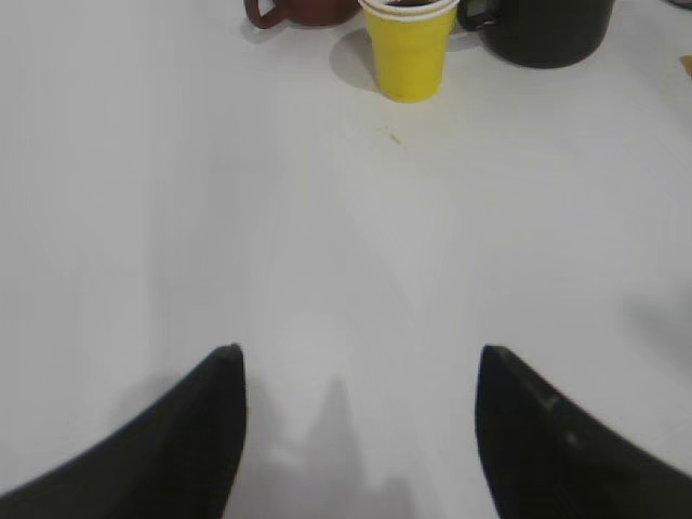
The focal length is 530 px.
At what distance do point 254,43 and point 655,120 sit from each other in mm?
308

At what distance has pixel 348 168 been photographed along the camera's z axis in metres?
0.36

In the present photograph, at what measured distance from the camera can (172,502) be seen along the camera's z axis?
0.08 metres

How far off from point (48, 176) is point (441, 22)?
28.9cm

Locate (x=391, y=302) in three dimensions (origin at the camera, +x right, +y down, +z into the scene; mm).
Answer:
(26, 34, 297)

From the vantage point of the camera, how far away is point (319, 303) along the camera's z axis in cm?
30.1

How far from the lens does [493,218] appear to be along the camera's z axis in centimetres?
32.2

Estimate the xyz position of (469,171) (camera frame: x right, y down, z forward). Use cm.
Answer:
(8.0, -4.6, 34.6)

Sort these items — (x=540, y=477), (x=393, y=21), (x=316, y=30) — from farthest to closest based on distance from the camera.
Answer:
(x=316, y=30)
(x=393, y=21)
(x=540, y=477)

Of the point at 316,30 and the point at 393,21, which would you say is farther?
the point at 316,30

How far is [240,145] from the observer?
37.9 centimetres

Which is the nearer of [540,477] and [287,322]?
[540,477]

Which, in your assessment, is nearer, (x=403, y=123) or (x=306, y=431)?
(x=306, y=431)

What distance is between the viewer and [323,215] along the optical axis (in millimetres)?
337

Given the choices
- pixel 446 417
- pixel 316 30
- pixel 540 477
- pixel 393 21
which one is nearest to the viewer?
pixel 540 477

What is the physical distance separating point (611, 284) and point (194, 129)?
295 mm

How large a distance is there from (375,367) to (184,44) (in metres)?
0.33

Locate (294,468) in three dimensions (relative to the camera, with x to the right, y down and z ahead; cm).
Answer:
(-2.4, 10.7, 25.3)

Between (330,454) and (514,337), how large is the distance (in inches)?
4.36

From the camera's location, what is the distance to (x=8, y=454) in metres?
0.27

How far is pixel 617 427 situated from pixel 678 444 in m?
0.03

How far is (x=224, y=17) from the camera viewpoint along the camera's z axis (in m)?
0.47

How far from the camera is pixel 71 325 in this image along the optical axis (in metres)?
0.31
